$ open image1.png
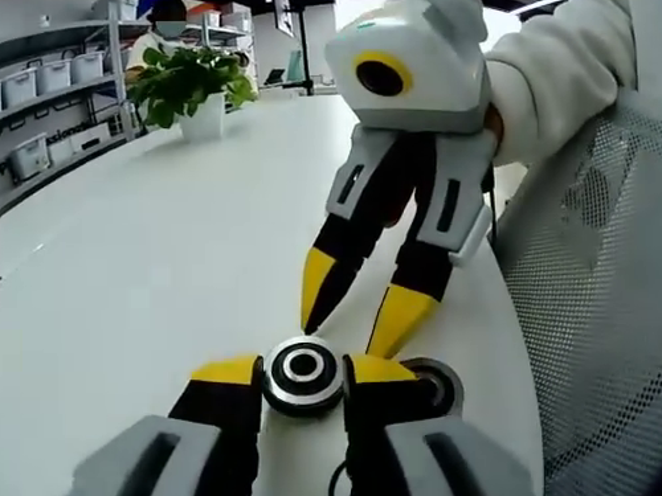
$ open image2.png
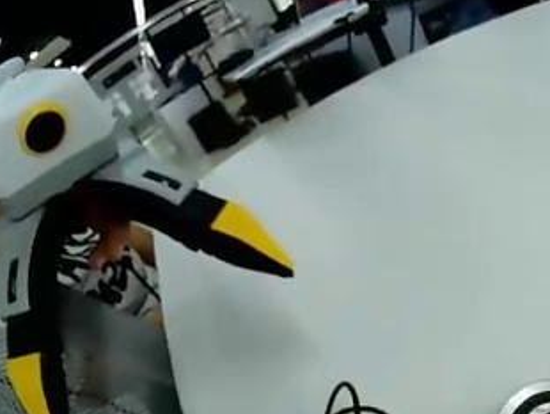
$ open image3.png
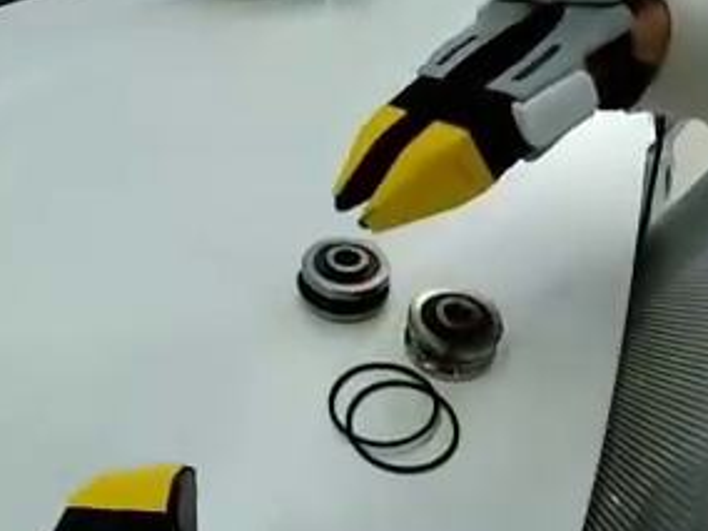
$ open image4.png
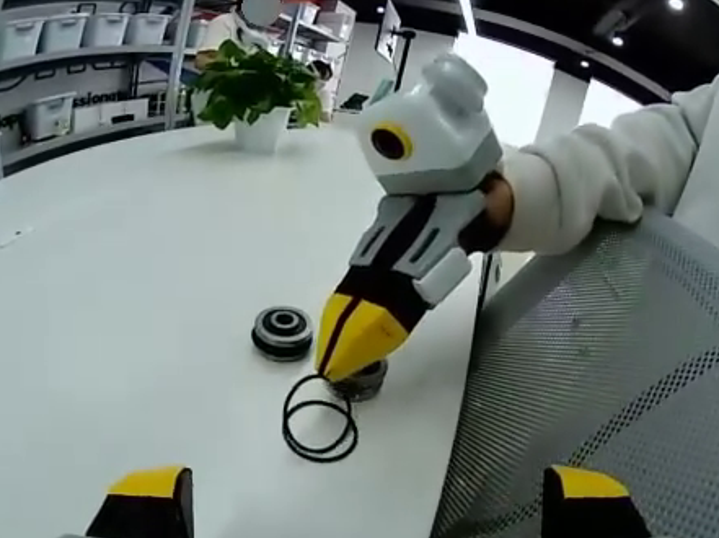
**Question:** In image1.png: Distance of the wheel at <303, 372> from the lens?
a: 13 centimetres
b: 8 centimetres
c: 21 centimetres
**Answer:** a

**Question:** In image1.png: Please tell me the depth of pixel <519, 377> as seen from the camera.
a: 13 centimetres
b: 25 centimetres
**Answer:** a

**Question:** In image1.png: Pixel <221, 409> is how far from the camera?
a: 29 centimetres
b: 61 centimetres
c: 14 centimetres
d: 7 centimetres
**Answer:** d

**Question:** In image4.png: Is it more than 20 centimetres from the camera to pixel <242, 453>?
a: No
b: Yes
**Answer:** a

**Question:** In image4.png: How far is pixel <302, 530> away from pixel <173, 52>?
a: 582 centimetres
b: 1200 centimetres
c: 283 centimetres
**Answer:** c

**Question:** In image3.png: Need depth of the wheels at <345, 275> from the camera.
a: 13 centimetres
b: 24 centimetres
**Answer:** b

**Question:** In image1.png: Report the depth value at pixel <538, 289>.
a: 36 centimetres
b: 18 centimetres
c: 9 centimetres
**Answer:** b

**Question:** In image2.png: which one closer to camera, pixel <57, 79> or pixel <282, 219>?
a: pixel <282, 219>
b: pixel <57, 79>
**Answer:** b

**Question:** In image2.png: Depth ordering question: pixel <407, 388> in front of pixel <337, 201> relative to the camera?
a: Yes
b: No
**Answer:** a

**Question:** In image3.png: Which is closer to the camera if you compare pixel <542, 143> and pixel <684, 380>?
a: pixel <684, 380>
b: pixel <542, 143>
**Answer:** b

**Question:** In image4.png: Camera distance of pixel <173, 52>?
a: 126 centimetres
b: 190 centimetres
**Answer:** b

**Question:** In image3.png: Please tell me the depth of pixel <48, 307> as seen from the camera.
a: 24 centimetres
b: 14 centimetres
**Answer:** a

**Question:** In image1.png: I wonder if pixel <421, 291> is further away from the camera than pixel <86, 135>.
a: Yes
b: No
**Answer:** b

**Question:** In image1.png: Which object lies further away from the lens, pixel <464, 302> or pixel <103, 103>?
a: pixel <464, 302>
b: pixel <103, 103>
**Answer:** b

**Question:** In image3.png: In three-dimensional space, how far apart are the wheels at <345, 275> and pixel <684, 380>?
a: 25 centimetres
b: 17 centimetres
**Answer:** b

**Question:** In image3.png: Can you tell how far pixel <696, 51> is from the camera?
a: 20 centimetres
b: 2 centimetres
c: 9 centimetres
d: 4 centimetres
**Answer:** a

